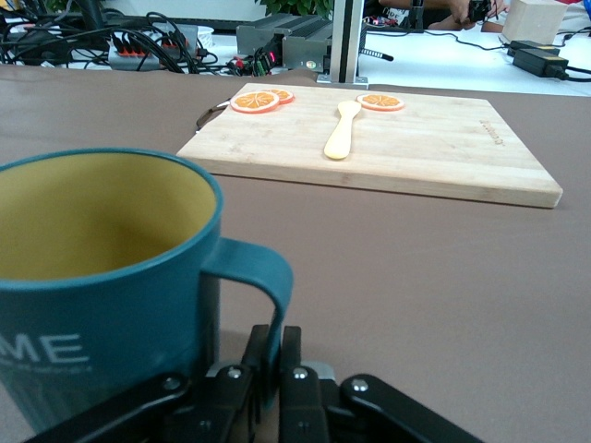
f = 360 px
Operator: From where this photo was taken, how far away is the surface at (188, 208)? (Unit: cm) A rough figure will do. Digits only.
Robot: 14
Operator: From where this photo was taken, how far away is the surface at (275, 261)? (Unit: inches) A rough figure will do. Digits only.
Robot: 5
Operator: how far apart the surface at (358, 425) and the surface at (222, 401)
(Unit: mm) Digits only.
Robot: 41
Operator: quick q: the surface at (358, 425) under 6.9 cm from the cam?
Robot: No.
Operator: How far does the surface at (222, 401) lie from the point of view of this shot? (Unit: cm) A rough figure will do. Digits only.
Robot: 10
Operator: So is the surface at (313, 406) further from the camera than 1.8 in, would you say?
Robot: Yes.
